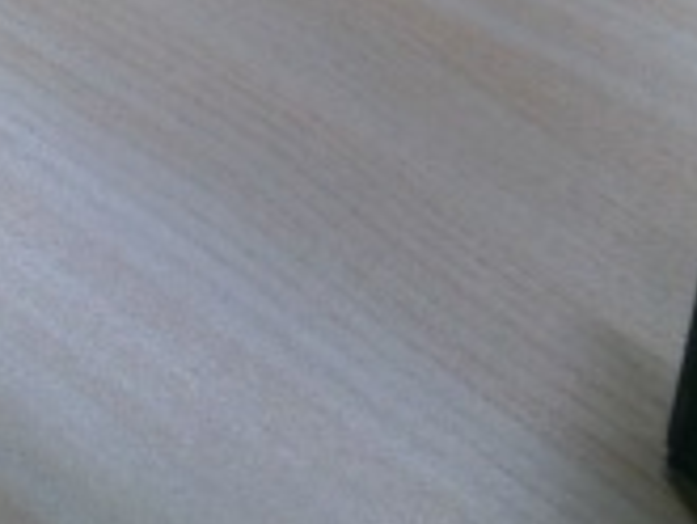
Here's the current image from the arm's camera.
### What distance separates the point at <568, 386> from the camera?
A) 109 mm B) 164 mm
A) 109 mm

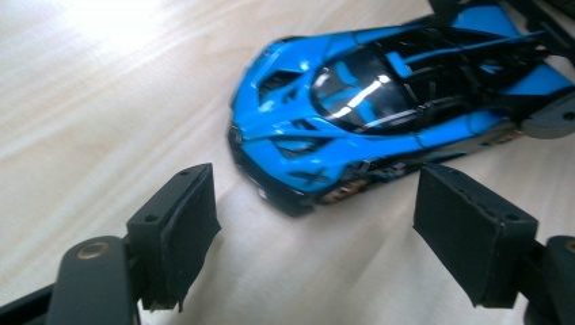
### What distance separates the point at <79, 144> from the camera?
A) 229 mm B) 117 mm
B) 117 mm

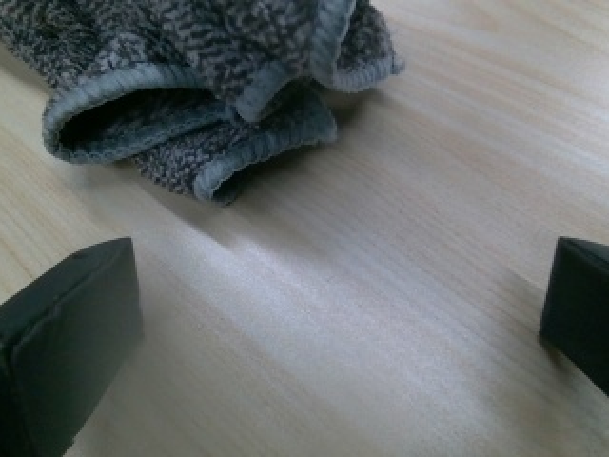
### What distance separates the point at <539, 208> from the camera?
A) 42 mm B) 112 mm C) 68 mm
B) 112 mm

